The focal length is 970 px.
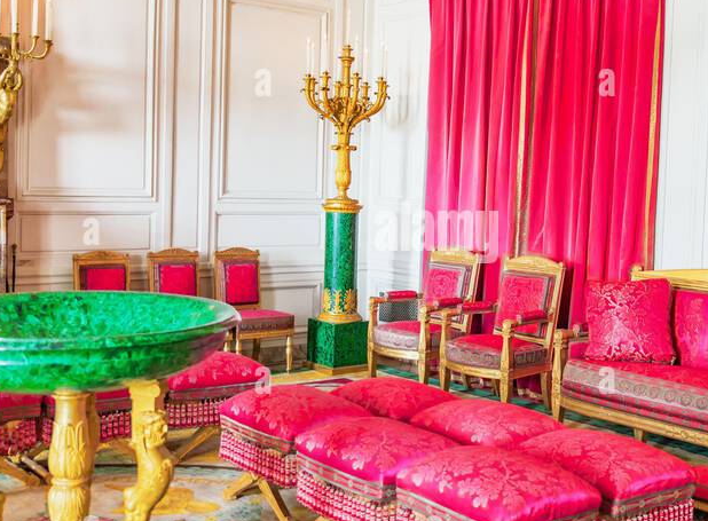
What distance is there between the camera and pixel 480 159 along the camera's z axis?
7.07 m

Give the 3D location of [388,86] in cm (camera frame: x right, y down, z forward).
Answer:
(29, -142, 799)

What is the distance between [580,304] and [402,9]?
309 cm

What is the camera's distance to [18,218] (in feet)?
21.9

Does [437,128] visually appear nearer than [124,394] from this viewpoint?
No

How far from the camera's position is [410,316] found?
801cm

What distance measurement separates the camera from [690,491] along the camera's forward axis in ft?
11.0

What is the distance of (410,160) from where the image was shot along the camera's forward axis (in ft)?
25.9

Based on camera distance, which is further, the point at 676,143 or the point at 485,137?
the point at 485,137

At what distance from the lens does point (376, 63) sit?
829 centimetres

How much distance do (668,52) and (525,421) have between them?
3135mm

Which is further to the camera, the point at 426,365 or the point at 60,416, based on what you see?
the point at 426,365

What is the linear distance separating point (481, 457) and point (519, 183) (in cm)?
384

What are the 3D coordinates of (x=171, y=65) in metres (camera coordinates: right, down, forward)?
(-1.32, -1.42, 7.29)

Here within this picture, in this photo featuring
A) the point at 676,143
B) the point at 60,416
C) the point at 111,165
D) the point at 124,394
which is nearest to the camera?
the point at 60,416

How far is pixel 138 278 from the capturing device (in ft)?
23.7

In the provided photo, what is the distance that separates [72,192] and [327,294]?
6.35 feet

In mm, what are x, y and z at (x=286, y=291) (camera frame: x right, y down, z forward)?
(-537, 255, 8021)

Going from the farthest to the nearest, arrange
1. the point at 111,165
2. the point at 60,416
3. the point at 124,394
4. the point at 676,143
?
the point at 111,165 > the point at 676,143 > the point at 124,394 > the point at 60,416

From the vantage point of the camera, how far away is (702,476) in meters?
4.05

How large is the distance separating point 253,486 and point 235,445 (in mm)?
489

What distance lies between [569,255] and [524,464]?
3.40 metres

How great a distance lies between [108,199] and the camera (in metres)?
7.05
